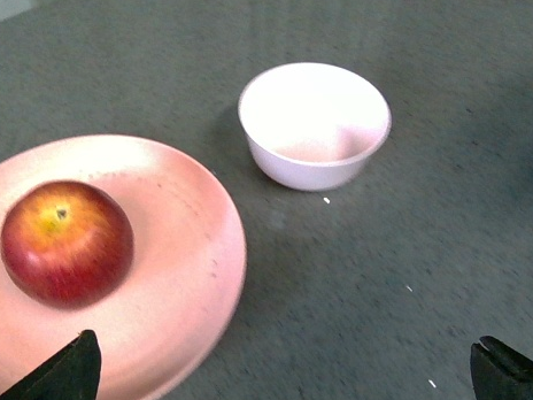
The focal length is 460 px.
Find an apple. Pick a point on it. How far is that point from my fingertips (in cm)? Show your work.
Where the fingertips would meet: pixel (279, 350), depth ≈ 10.2 cm
Apple: pixel (64, 235), depth ≈ 25.8 cm
Ahead = object depth − fingertip depth = 25.8 − 10.2 = 15.6 cm
Right of the fingertips ≈ -10.7 cm
Down from the fingertips ≈ -3.2 cm
Distance = √(ahead² + right² + down²) = √(15.6² + (-10.7)² + (-3.2)²) = 19.2 cm
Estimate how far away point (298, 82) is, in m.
0.394
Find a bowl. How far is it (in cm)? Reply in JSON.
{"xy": [315, 120], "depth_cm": 40.7}
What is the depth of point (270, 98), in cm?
39.4
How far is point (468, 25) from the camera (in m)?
0.503
